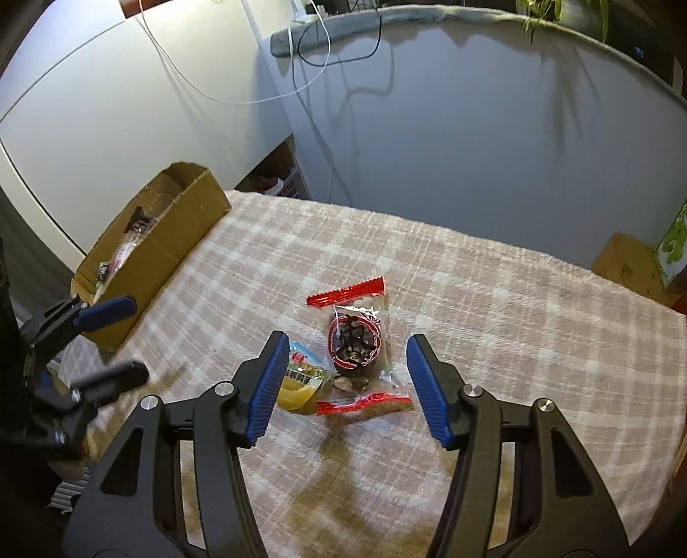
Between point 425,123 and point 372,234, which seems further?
point 425,123

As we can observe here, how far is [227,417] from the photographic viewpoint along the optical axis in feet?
0.211

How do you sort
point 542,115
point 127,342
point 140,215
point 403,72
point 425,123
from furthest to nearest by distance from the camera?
point 425,123, point 403,72, point 542,115, point 140,215, point 127,342

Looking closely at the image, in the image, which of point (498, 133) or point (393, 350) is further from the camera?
point (498, 133)

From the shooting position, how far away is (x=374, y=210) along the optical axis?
32.89 inches

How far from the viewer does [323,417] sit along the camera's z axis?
0.501 feet

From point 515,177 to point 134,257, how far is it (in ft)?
2.331

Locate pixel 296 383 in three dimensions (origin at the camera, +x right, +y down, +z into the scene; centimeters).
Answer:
(-3.0, 7.1, 15.3)

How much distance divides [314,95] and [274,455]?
72.8 centimetres

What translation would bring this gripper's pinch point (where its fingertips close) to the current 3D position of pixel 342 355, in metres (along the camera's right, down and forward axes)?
(-0.003, 0.012, 0.019)

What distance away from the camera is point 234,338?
0.660 ft

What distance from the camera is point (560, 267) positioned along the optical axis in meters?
0.167

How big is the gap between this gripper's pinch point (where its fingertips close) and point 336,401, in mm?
43

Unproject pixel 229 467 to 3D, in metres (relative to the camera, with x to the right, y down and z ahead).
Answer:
(-0.028, 0.047, 0.045)

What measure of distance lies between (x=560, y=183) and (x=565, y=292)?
0.476 meters

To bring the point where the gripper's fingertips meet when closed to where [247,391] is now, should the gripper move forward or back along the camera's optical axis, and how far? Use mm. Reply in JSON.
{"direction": "back", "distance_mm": 54}

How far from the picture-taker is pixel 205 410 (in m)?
0.063

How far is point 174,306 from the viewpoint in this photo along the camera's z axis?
238 mm

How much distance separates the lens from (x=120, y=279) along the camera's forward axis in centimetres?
20.6

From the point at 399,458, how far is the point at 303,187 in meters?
0.871

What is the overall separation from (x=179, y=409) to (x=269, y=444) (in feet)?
0.362

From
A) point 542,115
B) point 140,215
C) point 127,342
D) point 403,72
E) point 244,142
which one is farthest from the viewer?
point 244,142

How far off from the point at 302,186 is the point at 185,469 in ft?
2.815

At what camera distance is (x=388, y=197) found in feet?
2.502

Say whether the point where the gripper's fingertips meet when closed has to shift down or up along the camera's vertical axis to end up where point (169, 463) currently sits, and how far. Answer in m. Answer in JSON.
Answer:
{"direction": "down", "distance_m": 0.020}

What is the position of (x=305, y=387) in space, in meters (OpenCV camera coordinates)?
(-0.025, 0.072, 0.151)

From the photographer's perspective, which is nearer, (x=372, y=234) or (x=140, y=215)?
(x=372, y=234)
